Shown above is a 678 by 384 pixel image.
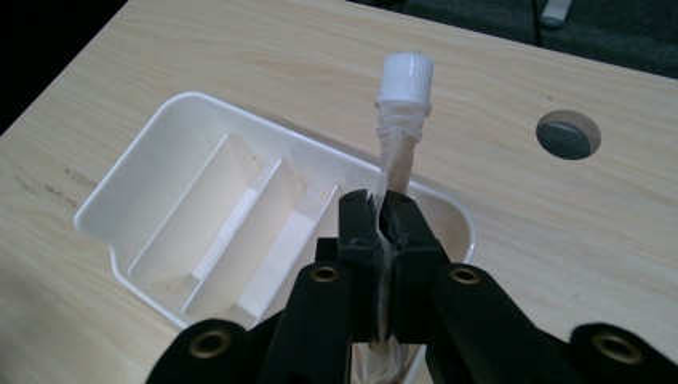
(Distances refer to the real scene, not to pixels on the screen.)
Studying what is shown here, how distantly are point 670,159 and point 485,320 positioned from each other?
0.320 meters

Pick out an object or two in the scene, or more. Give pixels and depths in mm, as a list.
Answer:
- spouted pouch [397,157]: 112 mm

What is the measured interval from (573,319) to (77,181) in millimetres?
460

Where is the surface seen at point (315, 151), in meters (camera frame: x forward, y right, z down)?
(0.222, -0.014, -0.026)

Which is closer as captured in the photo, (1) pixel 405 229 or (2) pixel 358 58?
(1) pixel 405 229

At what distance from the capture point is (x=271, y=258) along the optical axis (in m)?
0.288

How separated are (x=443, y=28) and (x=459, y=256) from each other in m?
0.264

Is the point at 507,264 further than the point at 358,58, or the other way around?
the point at 358,58

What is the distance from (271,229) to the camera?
28.1 cm

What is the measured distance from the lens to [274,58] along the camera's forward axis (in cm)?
37.7

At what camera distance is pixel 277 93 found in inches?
14.08

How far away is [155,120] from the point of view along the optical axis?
0.249 metres

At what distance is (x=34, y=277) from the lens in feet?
1.057

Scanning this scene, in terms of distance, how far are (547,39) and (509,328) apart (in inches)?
48.34

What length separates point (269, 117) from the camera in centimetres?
34.7

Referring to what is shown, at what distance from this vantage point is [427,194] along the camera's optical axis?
0.195m

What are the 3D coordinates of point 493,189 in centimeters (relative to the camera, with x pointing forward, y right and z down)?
(28.3, 12.6, -0.2)

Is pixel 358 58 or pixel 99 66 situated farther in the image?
pixel 99 66
